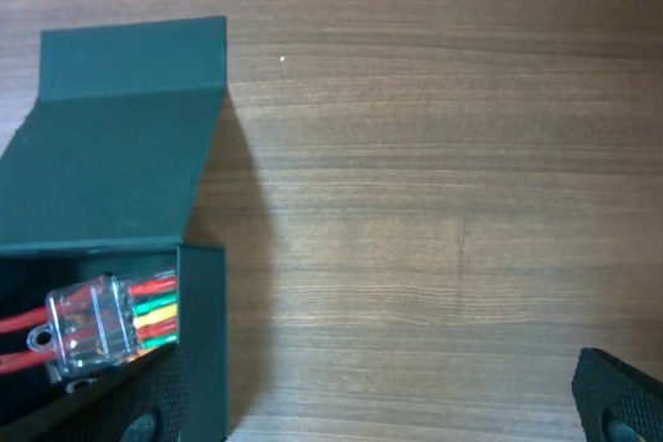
<question>how far is the lid seen at (98, 167) away from the gripper tips</question>
<answer>0.374 m away.</answer>
